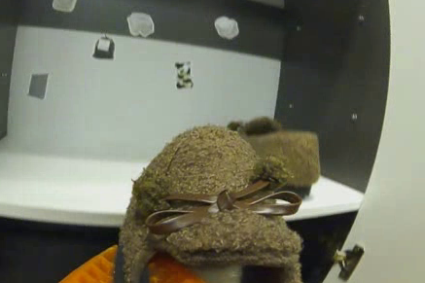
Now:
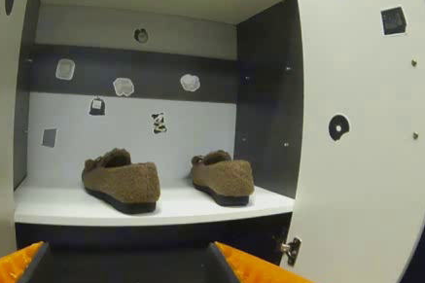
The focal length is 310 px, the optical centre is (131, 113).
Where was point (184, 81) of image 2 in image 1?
[219, 24]
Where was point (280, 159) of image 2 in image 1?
[344, 135]
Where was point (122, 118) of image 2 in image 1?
[135, 65]
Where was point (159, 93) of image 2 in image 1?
[187, 38]
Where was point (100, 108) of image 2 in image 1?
[108, 50]
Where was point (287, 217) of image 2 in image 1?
[350, 217]
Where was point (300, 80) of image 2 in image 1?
[379, 32]
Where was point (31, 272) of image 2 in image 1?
on the gripper
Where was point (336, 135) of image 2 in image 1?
out of view
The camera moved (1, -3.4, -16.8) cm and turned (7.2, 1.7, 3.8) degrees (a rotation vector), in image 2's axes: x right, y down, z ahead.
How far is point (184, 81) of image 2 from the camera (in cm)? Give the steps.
In image 1: (219, 24)
Lens distortion: too large to triangulate
Depth by eye ~ 71.2 cm
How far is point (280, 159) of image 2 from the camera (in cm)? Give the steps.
In image 1: (344, 135)
Lens distortion: too large to triangulate
Depth by eye ~ 54.2 cm
